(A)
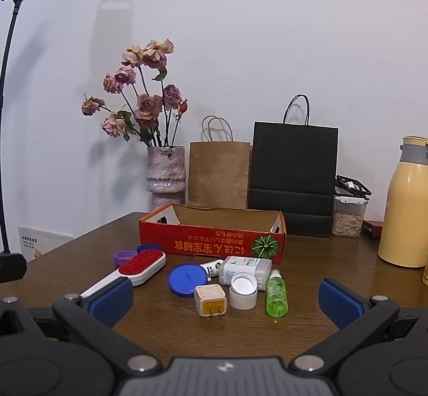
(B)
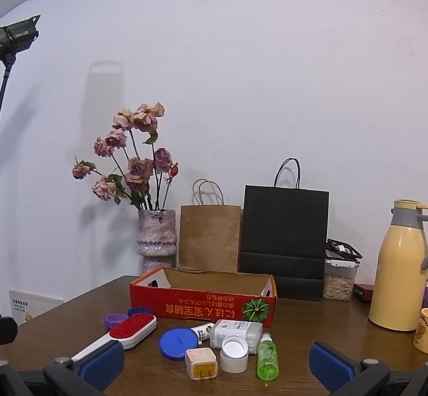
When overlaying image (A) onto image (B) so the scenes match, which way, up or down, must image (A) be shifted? Down.
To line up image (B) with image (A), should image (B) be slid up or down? Up.
